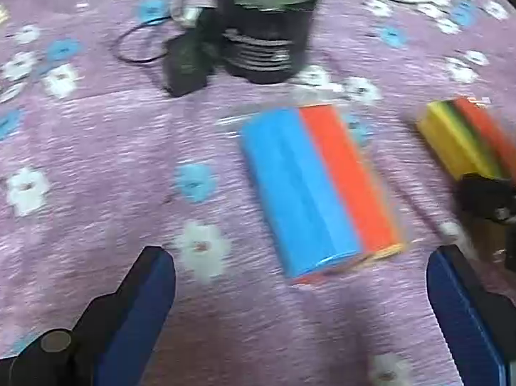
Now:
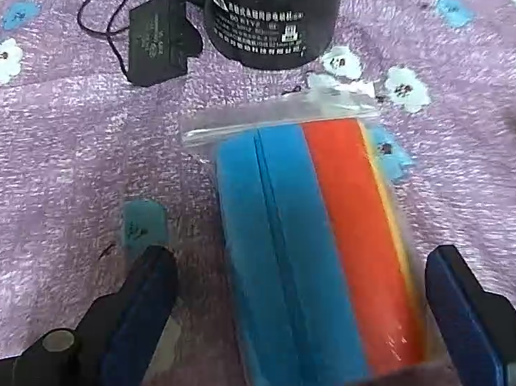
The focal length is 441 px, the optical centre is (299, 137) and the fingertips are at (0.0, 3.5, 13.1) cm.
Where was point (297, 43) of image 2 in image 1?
[286, 62]
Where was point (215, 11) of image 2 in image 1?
[225, 44]
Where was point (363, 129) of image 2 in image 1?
[338, 112]
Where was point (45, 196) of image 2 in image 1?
[113, 172]
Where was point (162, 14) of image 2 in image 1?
[190, 45]
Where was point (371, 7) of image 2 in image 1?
[331, 38]
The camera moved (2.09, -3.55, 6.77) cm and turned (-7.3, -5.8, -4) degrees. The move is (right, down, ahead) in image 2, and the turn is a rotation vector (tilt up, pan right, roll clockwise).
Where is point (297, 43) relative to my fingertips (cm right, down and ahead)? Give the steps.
Match in image 1: (286, 62)
Lens distortion: small
With the camera's turn undone = (286, 62) rotated by (7.3, 5.8, 4) degrees = (338, 3)
Shift in x = 338 − 297 = 41 px
Pixels from centre = 338 − 299 = 39 px
Depth = (focal length × move right − pixels from centre × move ahead) ÷ shift = (441 × 2.09 − 39 × 6.77) ÷ 41 = (921.69 − 264.03) ÷ 41 = 657.66 ÷ 41 = 16.0 cm
Right of the camera = (x − centre x) × depth ÷ focal length = (297 − 299) × 16.0 ÷ 441 = -0.1 cm
Down from the camera = (y − centre y) × depth ÷ focal length = (43 − 137) × 16.0 ÷ 441 = -3.4 cm
From the fingertips = (right, down, depth) − fingertips = (-0.1, -3.4, 16.0) − (0.0, 3.5, 13.1) = (-0.1, -6.9, 2.9) cm
Would the fingertips close on that exact spot? no
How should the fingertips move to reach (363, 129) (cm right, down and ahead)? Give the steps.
Match in image 1: (338, 112)
Lens distortion: small
With the camera's turn undone = (338, 112) rotated by (7.3, 5.8, 4) degrees = (388, 59)
Shift in y = 59 − 129 = -70 px
Pixels from centre = 59 − 137 = -78 px
Depth = (focal length × move down − pixels from centre × move ahead) ÷ shift = (441 × (-3.55) − (-78) × 6.77) ÷ (-70) = (-1565.55 − (-528.06)) ÷ (-70) = -1037.49 ÷ (-70) = 14.8 cm
Right of the camera = (x − centre x) × depth ÷ focal length = (363 − 299) × 14.8 ÷ 441 = 2.1 cm
Down from the camera = (y − centre y) × depth ÷ focal length = (129 − 137) × 14.8 ÷ 441 = -0.3 cm
From the fingertips = (right, down, depth) − fingertips = (2.1, -0.3, 14.8) − (0.0, 3.5, 13.1) = (2.1, -3.8, 1.7) cm
Would the fingertips close on that exact spot? no
